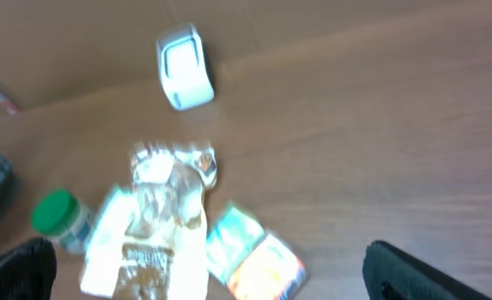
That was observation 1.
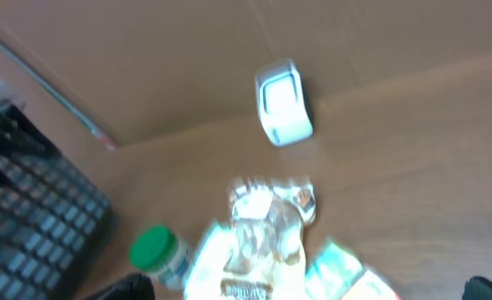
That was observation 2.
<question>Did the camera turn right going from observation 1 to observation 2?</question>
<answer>No</answer>
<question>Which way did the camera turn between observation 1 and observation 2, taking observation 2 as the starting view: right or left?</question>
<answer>Right</answer>
